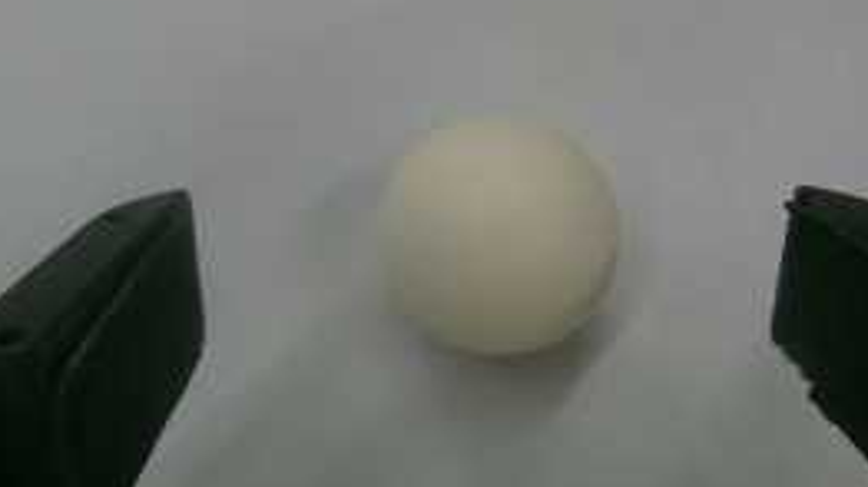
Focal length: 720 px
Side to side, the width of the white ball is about 3.7 centimetres.
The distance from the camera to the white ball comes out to 10.7 centimetres.
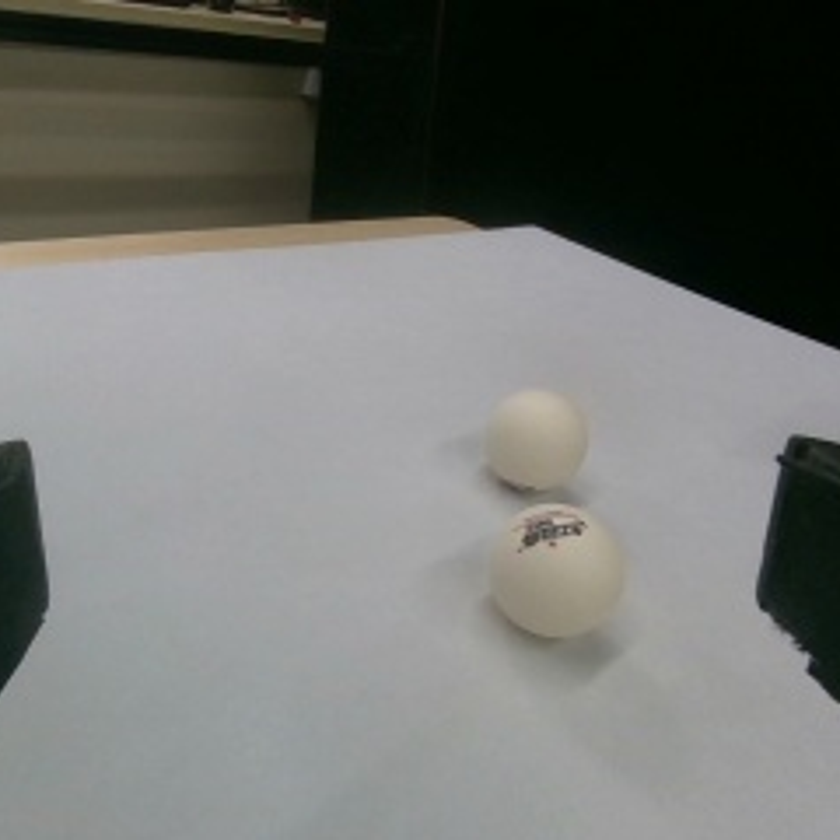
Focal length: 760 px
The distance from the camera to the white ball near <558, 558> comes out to 21.5 centimetres.
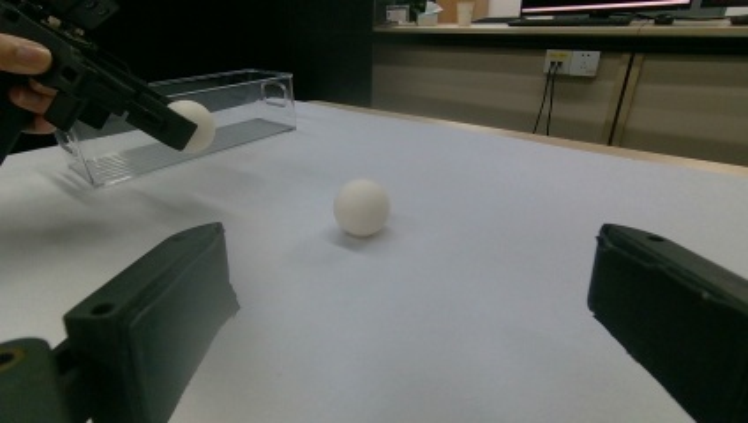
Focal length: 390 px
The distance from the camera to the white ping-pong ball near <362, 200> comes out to 25.2 centimetres.
